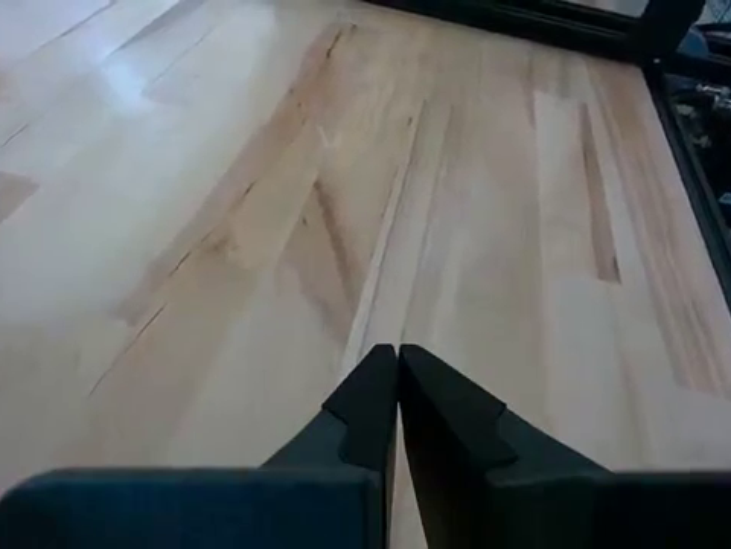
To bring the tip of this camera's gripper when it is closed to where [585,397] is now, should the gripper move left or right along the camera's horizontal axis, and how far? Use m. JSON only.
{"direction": "right", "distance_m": 0.093}

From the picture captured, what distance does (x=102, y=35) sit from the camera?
37.9 centimetres

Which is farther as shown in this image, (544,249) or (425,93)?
(425,93)

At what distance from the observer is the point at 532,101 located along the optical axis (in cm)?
41.0

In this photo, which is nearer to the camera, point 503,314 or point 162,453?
point 162,453

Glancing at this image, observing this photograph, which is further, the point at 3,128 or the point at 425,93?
the point at 425,93

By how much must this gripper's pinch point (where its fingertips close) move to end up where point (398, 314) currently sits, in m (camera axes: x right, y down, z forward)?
(0.008, -0.001, 0.132)

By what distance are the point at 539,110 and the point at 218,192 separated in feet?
0.879

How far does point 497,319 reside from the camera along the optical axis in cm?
24.9

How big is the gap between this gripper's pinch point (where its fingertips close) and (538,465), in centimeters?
5.3

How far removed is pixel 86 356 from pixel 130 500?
19.6cm

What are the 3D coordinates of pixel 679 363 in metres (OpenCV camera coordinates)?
(0.157, 0.045, 0.248)

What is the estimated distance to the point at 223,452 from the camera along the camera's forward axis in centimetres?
18.5

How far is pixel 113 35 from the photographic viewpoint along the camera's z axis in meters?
0.381

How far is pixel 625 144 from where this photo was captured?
1.266 feet

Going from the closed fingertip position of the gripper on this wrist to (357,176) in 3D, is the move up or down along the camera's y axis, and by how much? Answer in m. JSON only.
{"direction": "up", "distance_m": 0.082}

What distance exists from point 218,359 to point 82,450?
6.0 centimetres

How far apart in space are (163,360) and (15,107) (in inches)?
8.66

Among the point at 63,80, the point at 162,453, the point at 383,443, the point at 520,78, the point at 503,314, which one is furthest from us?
the point at 520,78

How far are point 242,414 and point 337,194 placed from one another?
0.146m

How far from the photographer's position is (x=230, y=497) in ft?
0.113

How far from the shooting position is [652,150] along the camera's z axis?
0.385m

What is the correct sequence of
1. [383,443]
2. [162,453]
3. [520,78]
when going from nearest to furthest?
[383,443]
[162,453]
[520,78]

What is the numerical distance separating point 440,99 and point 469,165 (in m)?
0.083

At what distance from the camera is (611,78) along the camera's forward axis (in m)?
0.463

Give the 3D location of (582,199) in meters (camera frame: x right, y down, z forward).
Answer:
(0.143, -0.050, 0.328)

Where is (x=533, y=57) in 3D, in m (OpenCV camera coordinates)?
(0.158, -0.204, 0.469)
